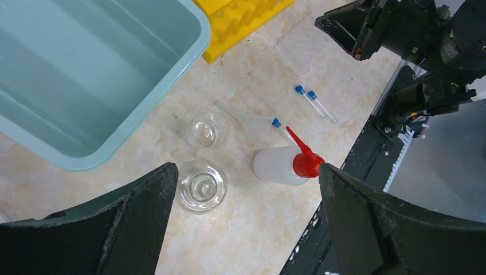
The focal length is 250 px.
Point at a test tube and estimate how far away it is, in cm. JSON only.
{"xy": [311, 94], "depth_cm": 49.0}
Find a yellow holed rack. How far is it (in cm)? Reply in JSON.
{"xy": [227, 11], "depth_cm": 41.0}
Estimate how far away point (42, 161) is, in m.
0.33
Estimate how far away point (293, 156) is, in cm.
33.9
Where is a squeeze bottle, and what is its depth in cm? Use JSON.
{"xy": [286, 165], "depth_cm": 34.5}
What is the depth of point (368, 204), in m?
0.09
